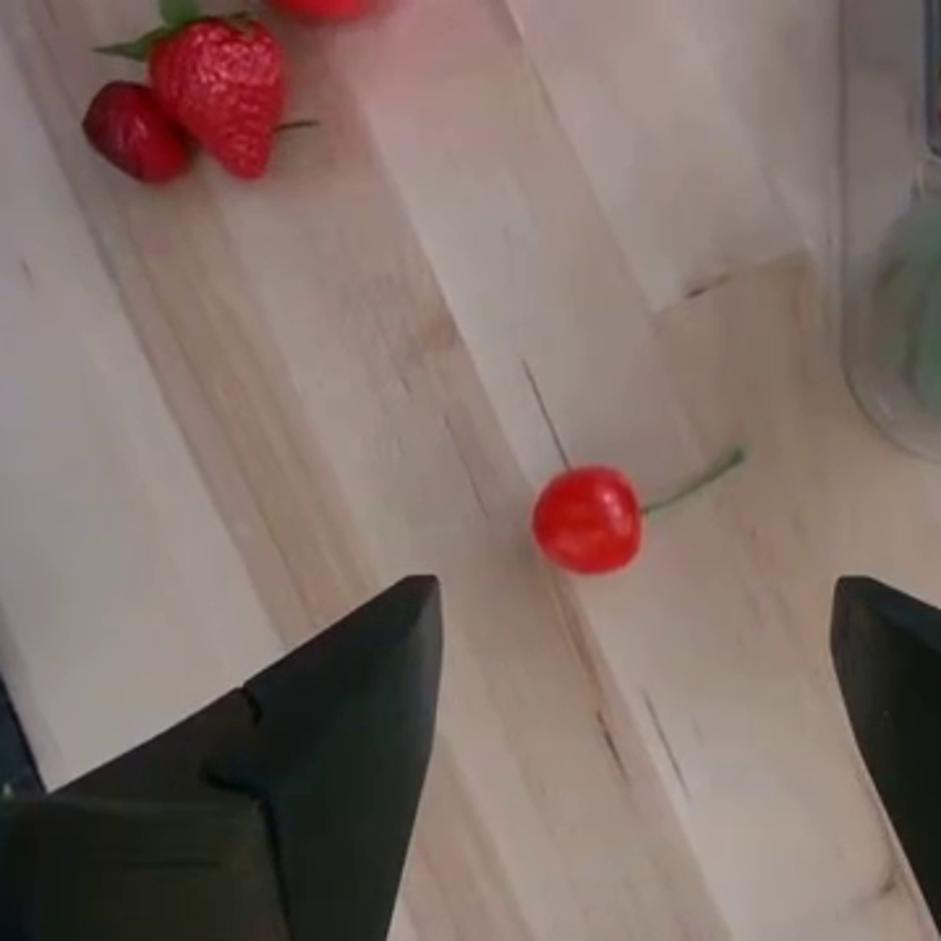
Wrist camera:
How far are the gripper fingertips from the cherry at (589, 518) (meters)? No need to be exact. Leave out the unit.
0.09
